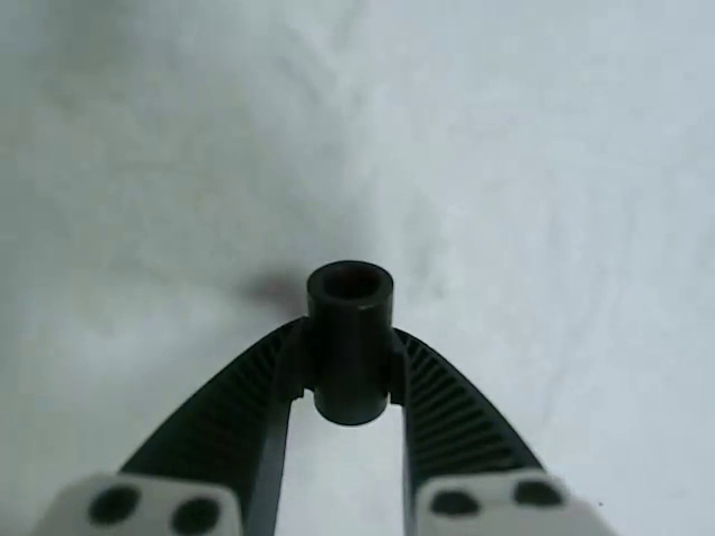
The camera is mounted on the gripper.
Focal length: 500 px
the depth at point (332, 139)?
~12.7 cm.

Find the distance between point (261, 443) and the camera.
~8.8 cm.

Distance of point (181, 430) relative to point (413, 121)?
~8.8 cm.

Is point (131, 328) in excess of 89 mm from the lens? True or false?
True.

